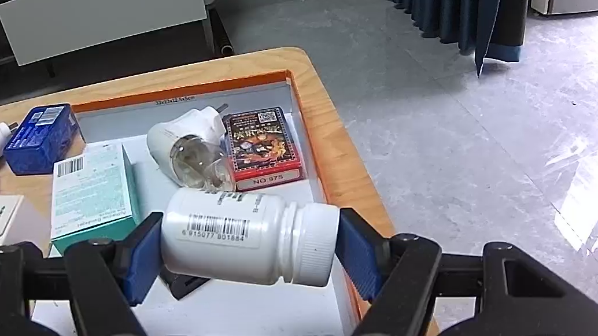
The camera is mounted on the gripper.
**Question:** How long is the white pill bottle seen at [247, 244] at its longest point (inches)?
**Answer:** Approximately 2.0 inches.

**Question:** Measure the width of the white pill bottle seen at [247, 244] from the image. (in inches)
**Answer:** Approximately 1.1 inches.

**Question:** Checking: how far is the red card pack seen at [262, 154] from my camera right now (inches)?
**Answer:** Approximately 14.0 inches.

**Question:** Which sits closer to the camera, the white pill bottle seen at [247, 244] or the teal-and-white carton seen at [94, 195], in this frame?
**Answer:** The white pill bottle.

